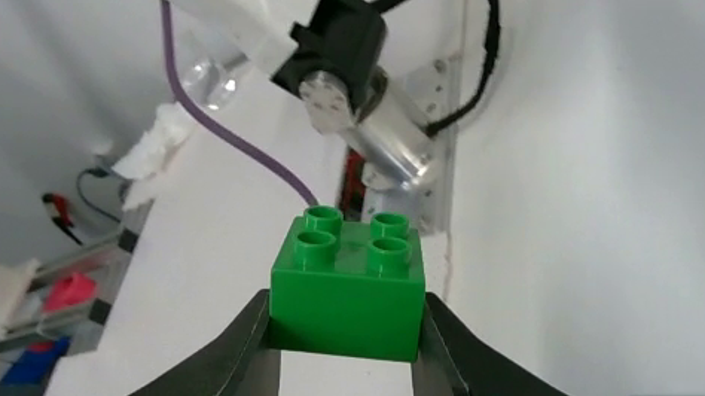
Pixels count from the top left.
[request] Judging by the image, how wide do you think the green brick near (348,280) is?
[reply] Something like 3 cm.
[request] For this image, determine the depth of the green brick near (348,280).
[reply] 12 cm from the camera.
